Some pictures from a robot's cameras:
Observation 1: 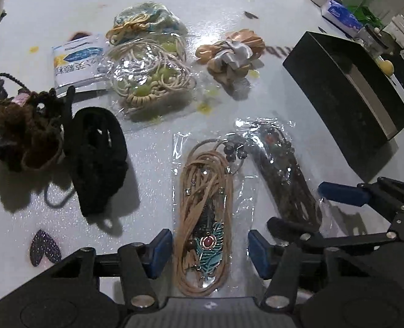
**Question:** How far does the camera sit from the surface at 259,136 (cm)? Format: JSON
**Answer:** {"value_cm": 22.3}

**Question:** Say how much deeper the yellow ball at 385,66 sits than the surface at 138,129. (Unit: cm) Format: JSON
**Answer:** {"value_cm": 28.2}

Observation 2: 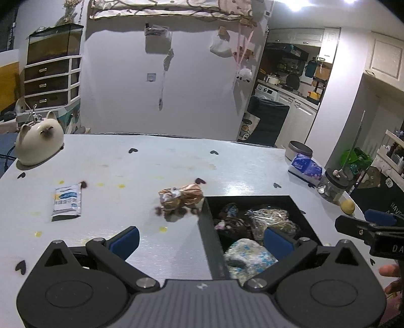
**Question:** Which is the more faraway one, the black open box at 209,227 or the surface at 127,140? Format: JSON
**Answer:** {"value": "surface at 127,140"}

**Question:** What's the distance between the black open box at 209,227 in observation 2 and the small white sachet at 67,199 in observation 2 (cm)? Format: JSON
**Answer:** {"value_cm": 29.5}

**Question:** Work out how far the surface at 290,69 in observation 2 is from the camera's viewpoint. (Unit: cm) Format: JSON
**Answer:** {"value_cm": 254.7}

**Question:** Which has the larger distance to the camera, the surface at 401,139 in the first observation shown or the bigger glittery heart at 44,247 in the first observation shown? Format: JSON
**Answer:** {"value": "surface at 401,139 in the first observation shown"}

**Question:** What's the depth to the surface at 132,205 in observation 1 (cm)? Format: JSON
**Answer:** {"value_cm": 16.6}

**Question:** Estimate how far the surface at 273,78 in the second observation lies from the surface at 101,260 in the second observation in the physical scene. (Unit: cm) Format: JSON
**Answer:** {"value_cm": 324.2}

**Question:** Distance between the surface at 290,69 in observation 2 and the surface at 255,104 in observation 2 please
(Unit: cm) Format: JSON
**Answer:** {"value_cm": 219.0}

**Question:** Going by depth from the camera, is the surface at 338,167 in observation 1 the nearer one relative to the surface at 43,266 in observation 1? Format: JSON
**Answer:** {"value": false}

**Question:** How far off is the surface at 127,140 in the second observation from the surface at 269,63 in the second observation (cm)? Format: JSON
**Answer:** {"value_cm": 336.3}

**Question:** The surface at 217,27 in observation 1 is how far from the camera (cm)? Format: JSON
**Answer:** {"value_cm": 29.7}

